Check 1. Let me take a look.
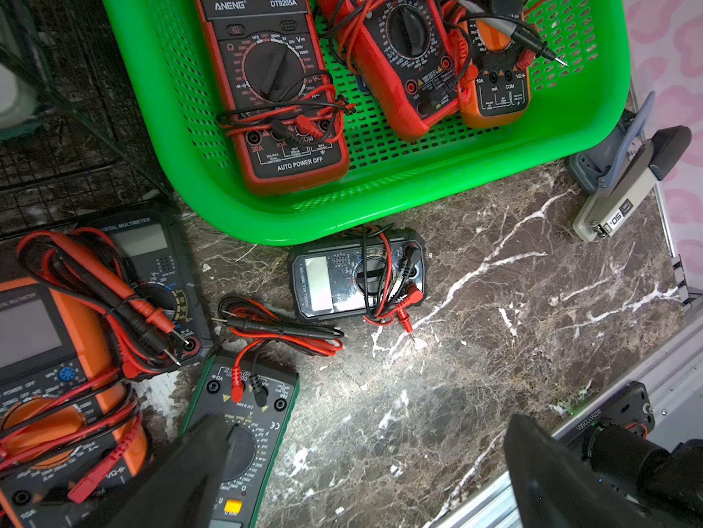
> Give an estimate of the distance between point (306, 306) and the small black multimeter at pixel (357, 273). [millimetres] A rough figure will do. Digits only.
50
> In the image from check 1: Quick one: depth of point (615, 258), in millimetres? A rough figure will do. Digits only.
379
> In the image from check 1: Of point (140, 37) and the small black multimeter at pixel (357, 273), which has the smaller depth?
point (140, 37)
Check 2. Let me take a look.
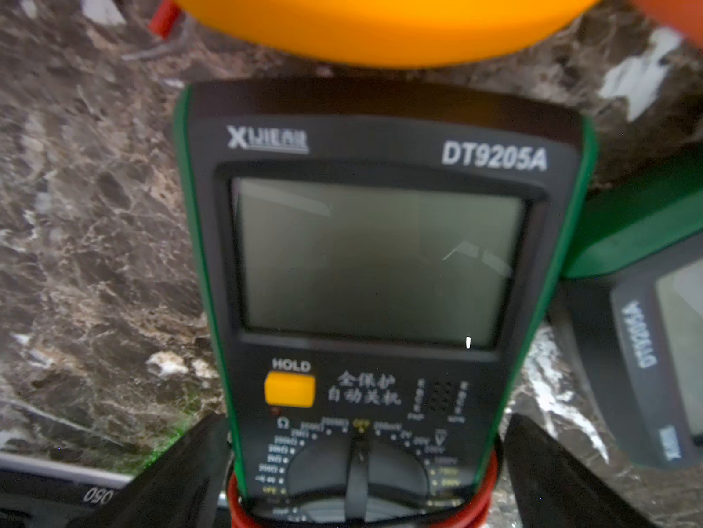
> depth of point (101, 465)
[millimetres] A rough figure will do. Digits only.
156
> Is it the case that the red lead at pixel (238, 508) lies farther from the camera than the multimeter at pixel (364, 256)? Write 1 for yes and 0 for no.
1
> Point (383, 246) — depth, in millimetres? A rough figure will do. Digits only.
63
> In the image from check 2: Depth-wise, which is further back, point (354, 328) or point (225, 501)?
point (225, 501)
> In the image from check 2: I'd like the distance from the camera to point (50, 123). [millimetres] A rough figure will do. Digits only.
87
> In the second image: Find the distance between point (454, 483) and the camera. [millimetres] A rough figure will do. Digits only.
88
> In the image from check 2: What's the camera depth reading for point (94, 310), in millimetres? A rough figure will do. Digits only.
114
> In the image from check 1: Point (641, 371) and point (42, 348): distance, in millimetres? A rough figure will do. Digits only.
648
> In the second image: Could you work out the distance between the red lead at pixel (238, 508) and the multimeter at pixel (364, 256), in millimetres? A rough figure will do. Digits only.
91
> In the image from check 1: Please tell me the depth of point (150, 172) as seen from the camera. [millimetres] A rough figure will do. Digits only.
246
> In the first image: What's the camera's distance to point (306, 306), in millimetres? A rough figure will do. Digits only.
254
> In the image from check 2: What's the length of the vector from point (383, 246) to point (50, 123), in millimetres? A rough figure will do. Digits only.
100
